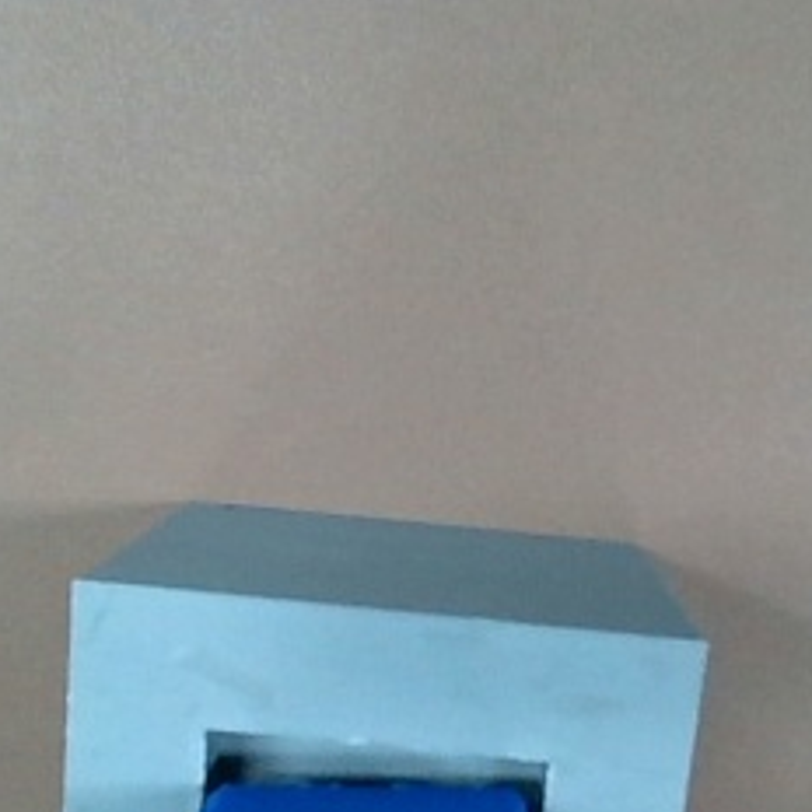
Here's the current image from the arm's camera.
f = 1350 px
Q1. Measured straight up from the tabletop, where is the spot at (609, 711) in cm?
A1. 8.1 cm

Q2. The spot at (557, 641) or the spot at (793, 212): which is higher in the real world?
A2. the spot at (557, 641)

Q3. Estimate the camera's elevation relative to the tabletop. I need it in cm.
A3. 26.4 cm

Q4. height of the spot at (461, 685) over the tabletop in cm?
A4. 8.1 cm

